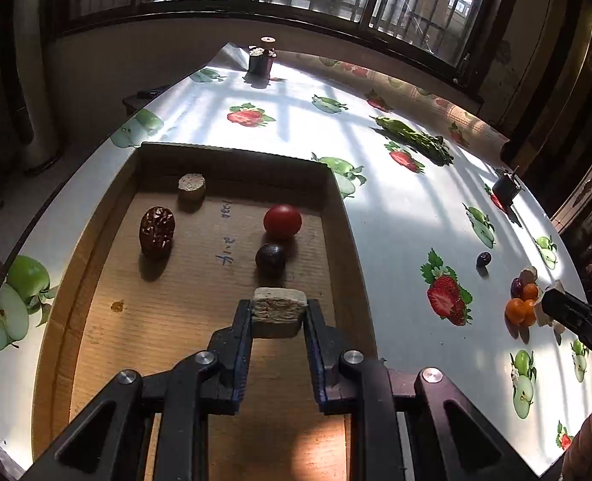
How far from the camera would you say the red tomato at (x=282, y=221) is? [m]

I'd say 0.210 m.

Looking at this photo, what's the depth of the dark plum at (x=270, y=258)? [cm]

It's about 19.1 cm away.

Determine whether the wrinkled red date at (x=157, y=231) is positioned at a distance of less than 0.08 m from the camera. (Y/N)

N

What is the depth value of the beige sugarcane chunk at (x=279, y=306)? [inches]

Its depth is about 4.6 in.

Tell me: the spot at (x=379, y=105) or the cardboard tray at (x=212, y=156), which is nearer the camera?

The cardboard tray at (x=212, y=156) is nearer the lens.

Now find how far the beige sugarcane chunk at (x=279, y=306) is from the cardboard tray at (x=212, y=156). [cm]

About 17.7 cm.

